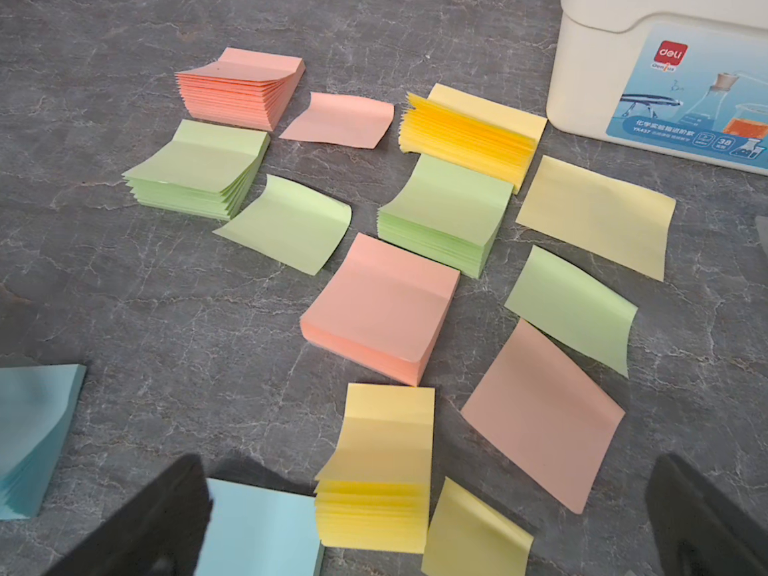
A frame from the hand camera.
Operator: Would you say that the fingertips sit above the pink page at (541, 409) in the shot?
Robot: no
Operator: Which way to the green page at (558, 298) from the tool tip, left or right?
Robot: right
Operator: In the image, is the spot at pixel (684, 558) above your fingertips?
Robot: no
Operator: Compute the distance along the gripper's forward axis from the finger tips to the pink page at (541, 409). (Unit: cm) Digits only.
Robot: 13.1
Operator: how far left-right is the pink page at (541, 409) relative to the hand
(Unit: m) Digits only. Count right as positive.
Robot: 0.067
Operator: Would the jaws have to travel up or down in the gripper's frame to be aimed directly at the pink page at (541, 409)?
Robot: down
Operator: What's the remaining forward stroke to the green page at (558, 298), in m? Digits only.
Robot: 0.188
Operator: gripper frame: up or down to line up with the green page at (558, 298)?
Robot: down
